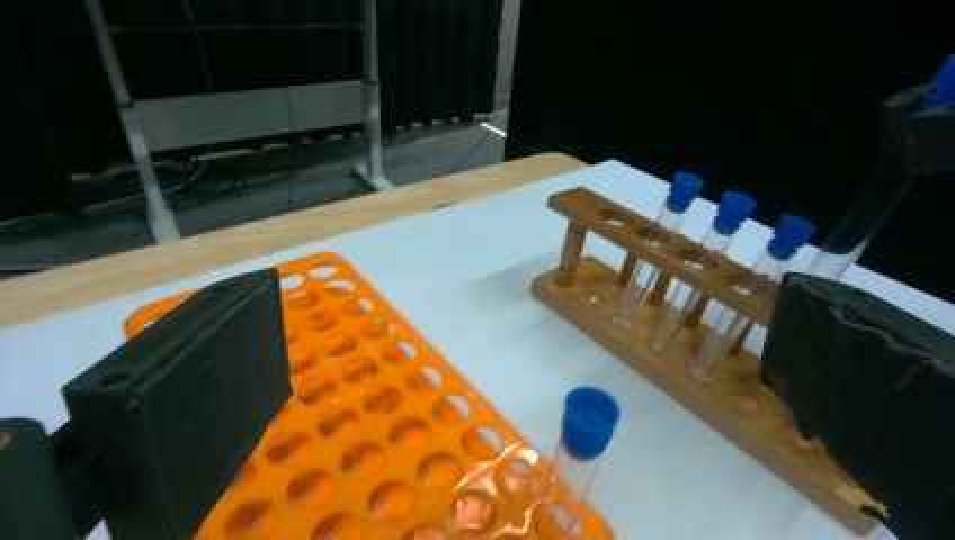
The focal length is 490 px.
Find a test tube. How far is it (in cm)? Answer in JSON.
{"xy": [688, 183], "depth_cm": 27.6}
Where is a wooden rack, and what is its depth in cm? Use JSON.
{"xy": [735, 403], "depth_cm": 28.8}
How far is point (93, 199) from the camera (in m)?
1.710
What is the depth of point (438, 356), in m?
0.252
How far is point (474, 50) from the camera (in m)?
2.478
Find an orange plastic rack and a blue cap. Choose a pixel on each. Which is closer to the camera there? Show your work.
Orange plastic rack: pixel (388, 457), depth ≈ 20.2 cm
Blue cap: pixel (591, 412), depth ≈ 14.4 cm
Depths: 14.4 < 20.2
Closer: blue cap
